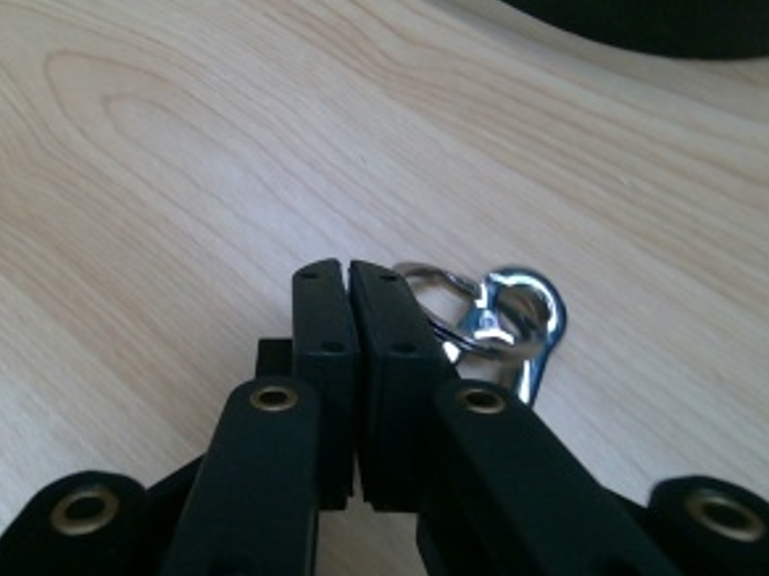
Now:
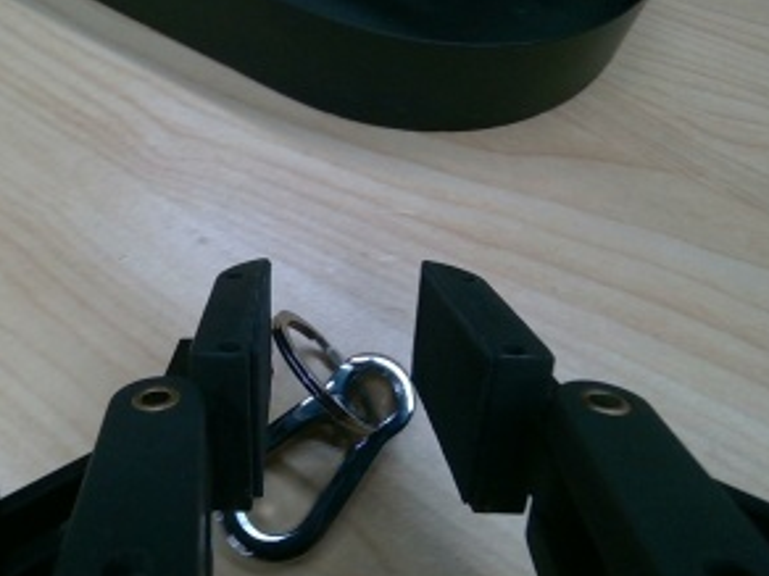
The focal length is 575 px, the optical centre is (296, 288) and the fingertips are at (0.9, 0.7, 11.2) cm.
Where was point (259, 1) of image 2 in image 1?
out of view
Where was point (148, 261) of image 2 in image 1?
[390, 167]
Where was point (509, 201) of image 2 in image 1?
out of view
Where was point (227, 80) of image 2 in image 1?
out of view
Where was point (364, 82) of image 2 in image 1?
out of view
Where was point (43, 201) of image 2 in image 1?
[276, 97]
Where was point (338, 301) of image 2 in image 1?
[589, 221]
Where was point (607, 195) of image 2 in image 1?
out of view
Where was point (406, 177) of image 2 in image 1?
[662, 105]
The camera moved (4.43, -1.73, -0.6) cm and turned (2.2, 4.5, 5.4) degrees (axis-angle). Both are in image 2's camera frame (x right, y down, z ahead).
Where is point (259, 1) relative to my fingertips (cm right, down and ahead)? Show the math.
In image 1: out of view, so can't triangulate
Estimated depth ≈ 14.3 cm
Right of the camera = (x - centre x) × depth / focal length = (259 - 296) × 14.3 / 575 = -0.9 cm
Down from the camera = (y - centre y) × depth / focal length = (1 - 288) × 14.3 / 575 = -7.1 cm
Offset = (right, down, depth) - fingertips = (-0.9, -7.1, 14.3) - (0.9, 0.7, 11.2) = (-1.8, -7.8, 3.1) cm
Between the fingers? no
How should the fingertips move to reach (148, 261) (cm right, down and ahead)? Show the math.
In image 1: (390, 167)
Lens distortion: small
With the camera's turn undone = (390, 167) rotated by (-2.2, -4.5, -5.4) degrees = (333, 185)
Shift in x = 333 - 148 = 185 px
Pixels from centre = 333 - 296 = 37 px
Depth = (focal length × move right - pixels from centre × move ahead) / shift = (575 × 4.43 - 37 × (-0.6)) / 185 = (2547.25 - (-22.2)) / 185 = 2569.45 / 185 = 13.9 cm
Right of the camera = (x - centre x) × depth / focal length = (148 - 296) × 13.9 / 575 = -3.6 cm
Down from the camera = (y - centre y) × depth / focal length = (261 - 288) × 13.9 / 575 = -0.7 cm
Offset = (right, down, depth) - fingertips = (-3.6, -0.7, 13.9) - (0.9, 0.7, 11.2) = (-4.5, -1.4, 2.7) cm
Between the fingers? no
